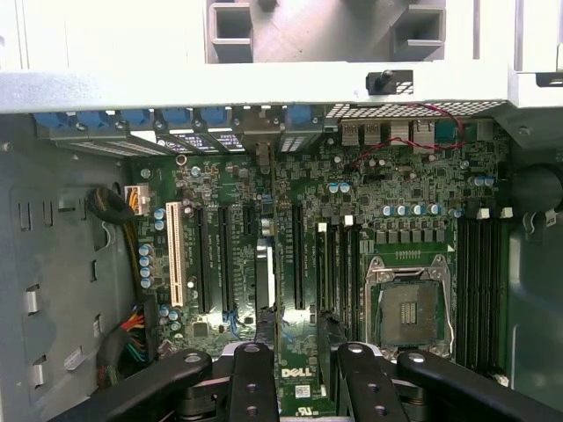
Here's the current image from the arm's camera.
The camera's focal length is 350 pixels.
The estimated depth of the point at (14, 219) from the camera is 165 millimeters.
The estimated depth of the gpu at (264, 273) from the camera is 227 millimeters.
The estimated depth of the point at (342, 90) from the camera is 141 millimeters.
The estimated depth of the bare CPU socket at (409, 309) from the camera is 303 millimeters.
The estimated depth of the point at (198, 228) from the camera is 286 millimeters.
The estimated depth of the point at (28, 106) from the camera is 138 millimeters.
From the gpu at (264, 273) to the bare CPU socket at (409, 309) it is 152 millimeters.
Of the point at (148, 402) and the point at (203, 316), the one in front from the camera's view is the point at (148, 402).
